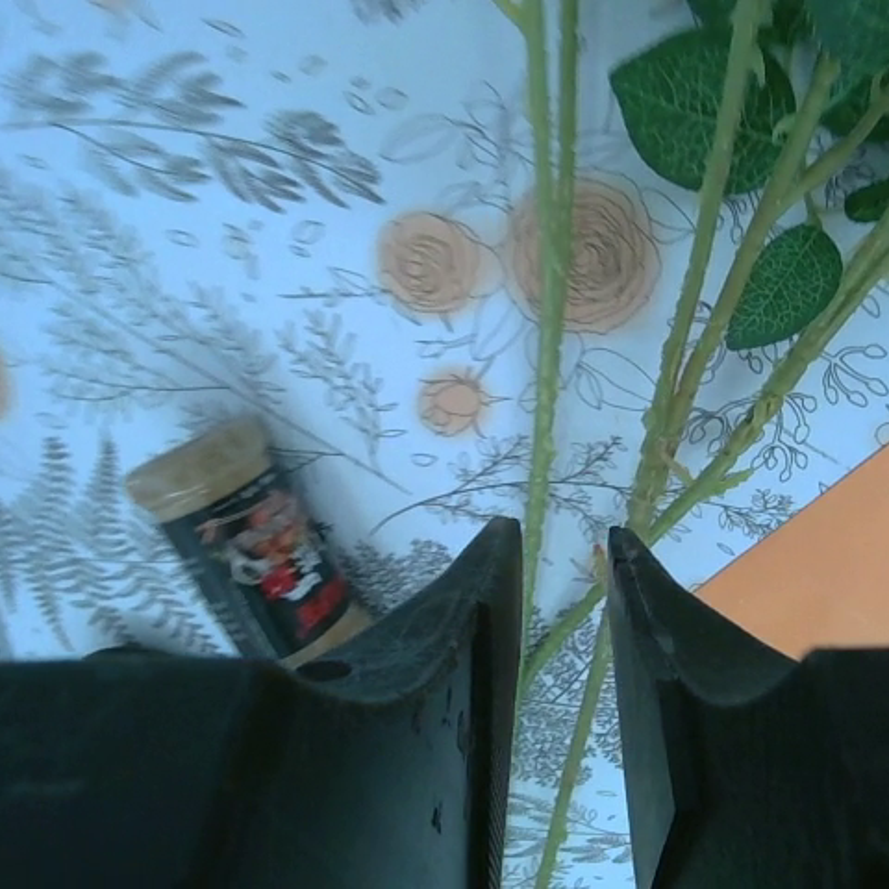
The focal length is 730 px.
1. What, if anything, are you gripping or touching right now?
My jaws are open around green plant stems, but I can't tell whether they are touching them.
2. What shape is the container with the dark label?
Roughly cylindrical
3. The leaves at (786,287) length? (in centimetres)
Roughly 3.2cm.
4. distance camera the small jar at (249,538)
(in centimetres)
Roughly 20.4cm.
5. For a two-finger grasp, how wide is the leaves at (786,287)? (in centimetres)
Roughly 1.7cm.
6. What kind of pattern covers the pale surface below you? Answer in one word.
Floral
